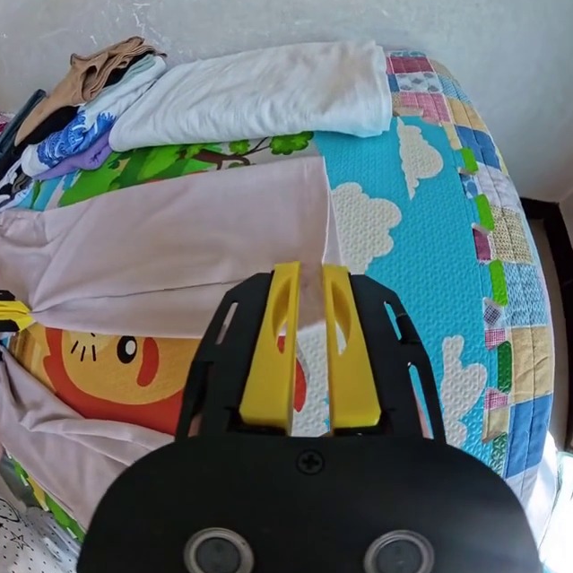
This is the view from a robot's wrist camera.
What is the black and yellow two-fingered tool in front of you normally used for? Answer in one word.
Gripping
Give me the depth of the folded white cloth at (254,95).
About 30.1 centimetres
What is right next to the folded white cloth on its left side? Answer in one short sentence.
A pile of clothes in various colors is next to the folded white cloth on its left.
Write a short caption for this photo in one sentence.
A robot gripper reaches over pale pink pants spread out on a colorful bed, with other clothes piled nearby.
